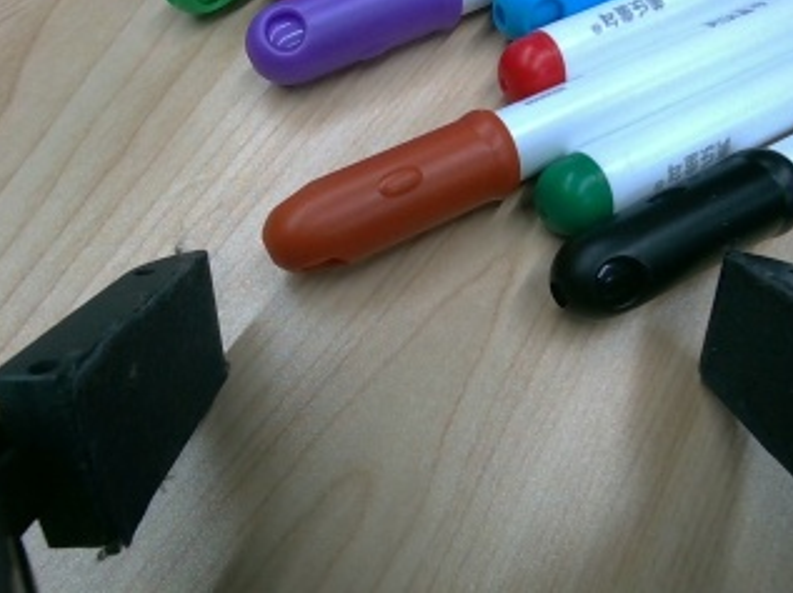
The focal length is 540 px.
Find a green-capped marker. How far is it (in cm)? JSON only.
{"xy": [571, 193], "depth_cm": 9.6}
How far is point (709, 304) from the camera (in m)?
0.10
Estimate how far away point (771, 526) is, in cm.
8.7
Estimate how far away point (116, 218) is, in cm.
10.9
